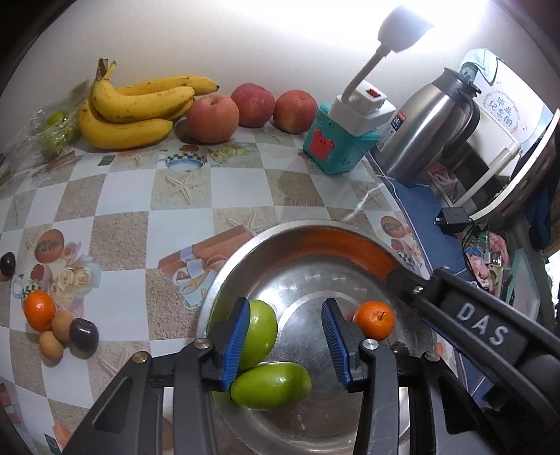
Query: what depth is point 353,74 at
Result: ~32.0 centimetres
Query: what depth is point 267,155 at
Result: ~27.2 centimetres
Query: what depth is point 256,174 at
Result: ~24.6 centimetres
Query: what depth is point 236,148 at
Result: ~26.2 centimetres
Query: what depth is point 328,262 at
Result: ~21.3 centimetres
